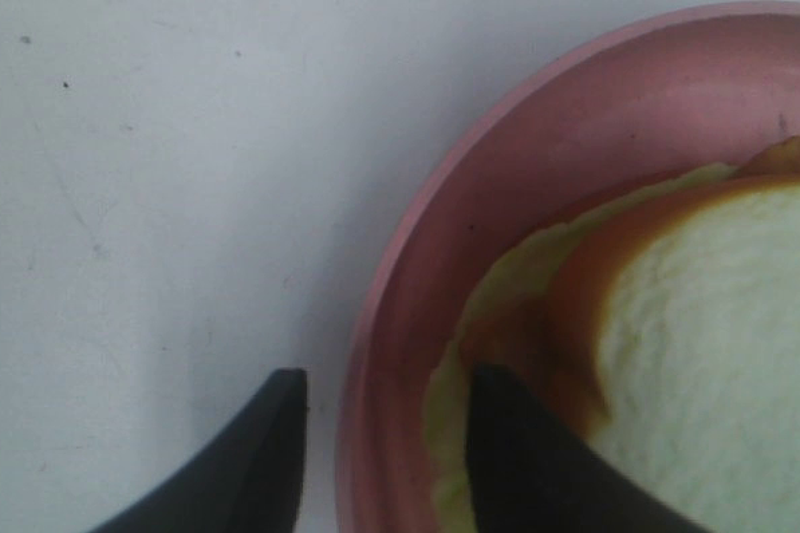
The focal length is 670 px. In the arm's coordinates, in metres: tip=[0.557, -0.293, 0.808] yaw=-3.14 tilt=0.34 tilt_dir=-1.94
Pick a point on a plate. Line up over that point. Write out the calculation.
Plate: at (400, 281)
Going straight down, the gripper lands at: (368, 375)
Gap right in the image ≈ 0.007 m
Gap up in the image ≈ 0.021 m
Image right, in the arm's axes = (cos(yaw), sin(yaw)) = (cos(-3.14), sin(-3.14)) = (-1.000, -0.002)
Image up, in the arm's axes = (-sin(yaw), cos(yaw)) = (0.002, -1.000)
Move = gap right × image right + gap up × image up = 0.007 × (-1.000, -0.002) + 0.021 × (0.002, -1.000) = (-0.007, -0.021) m
Goal = tip + move = (0.557, -0.293) + (-0.007, -0.021) = (0.550, -0.314) m
Length of the move = √((-0.007)² + (-0.021)²) = 0.022 m
Lined up before moving (within 0.02 m)? 0.022 ≥ 0.02, so no
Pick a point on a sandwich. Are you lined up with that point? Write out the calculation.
Sandwich: at (709, 347)
Going straight down, the gripper lands at: (368, 375)
Gap right in the image ≈ 0.066 m
Gap up in the image ≈ 0.010 m
Image right, in the arm's axes = (cos(yaw), sin(yaw)) = (cos(-3.14), sin(-3.14)) = (-1.000, -0.002)
Image up, in the arm's axes = (-sin(yaw), cos(yaw)) = (0.002, -1.000)
Move = gap right × image right + gap up × image up = 0.066 × (-1.000, -0.002) + 0.010 × (0.002, -1.000) = (-0.066, -0.010) m
Goal = tip + move = (0.557, -0.293) + (-0.066, -0.010) = (0.491, -0.303) m
Length of the move = √((-0.066)² + (-0.010)²) = 0.067 m
Lined up (within 0.02 m)? 0.067 ≥ 0.02, so no
